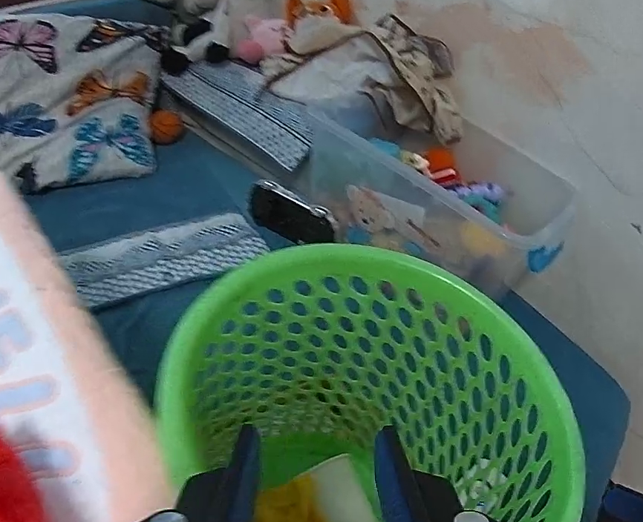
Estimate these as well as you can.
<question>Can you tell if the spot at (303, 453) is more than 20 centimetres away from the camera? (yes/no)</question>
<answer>yes</answer>
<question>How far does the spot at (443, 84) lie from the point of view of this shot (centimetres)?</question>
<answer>85.4 centimetres</answer>
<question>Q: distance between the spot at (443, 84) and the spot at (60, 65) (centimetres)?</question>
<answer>83.9 centimetres</answer>
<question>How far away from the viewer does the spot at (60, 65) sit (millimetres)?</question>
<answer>861 millimetres</answer>
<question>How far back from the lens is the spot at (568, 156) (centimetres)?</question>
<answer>73.2 centimetres</answer>
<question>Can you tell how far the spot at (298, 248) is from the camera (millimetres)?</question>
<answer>327 millimetres</answer>
